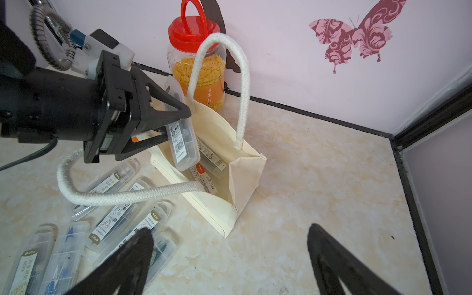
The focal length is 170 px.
With a depth crop keeping only points farther than some threshold, which of the red-lidded jar seen at (189,29) or the handle seen at (217,37) could be kept while the other is removed? Answer: The red-lidded jar.
Judging sizes from this photo as if everything were the same distance away, would you underestimate or overestimate the size of the red-lidded jar seen at (189,29) relative to the handle seen at (217,37)? Answer: Underestimate.
